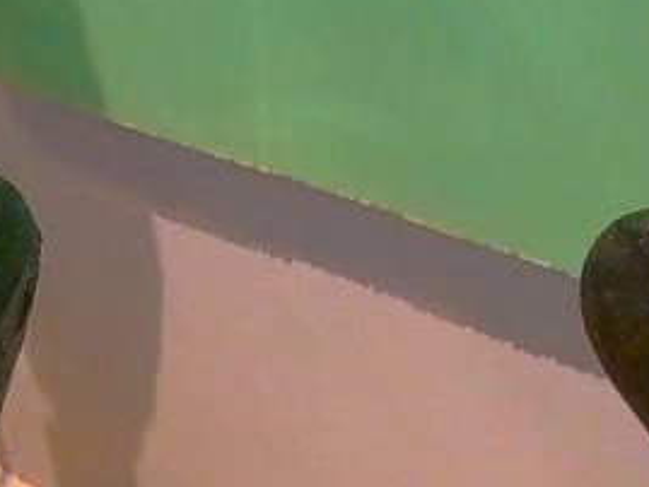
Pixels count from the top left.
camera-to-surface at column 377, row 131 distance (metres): 0.296
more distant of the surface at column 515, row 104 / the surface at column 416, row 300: surface at column 416, row 300
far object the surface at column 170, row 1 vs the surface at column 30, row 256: surface at column 170, row 1
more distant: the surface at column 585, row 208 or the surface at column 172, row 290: surface at column 172, row 290
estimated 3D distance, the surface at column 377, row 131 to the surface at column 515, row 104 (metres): 0.047
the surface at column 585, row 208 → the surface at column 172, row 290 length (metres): 0.235
